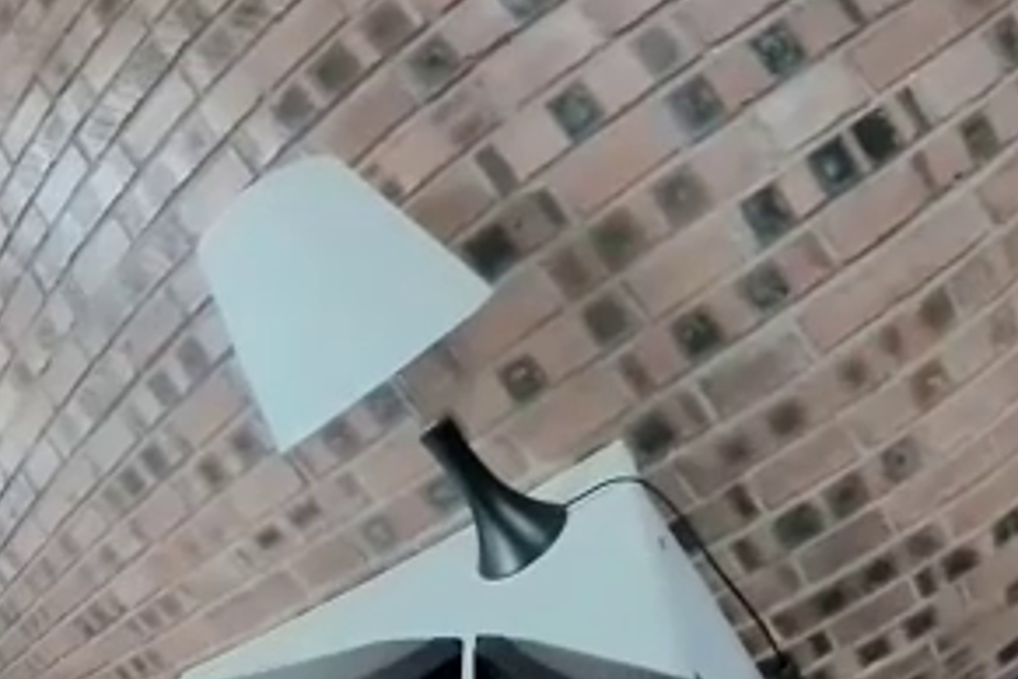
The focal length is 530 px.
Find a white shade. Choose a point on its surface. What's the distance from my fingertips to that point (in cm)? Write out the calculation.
Where the fingertips would meet: pixel (431, 631), depth ≈ 10.7 cm
White shade: pixel (334, 292), depth ≈ 34.2 cm
Ahead = object depth - fingertip depth = 34.2 - 10.7 = 23.5 cm
Right of the fingertips ≈ -8.0 cm
Down from the fingertips ≈ -11.3 cm
Distance = sqrt(ahead^2 + right^2 + down^2) = sqrt(23.5^2 + (-8.0)^2 + (-11.3)^2) = 27.3 cm
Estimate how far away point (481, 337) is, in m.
0.528
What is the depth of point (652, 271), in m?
0.479
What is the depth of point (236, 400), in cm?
60.6
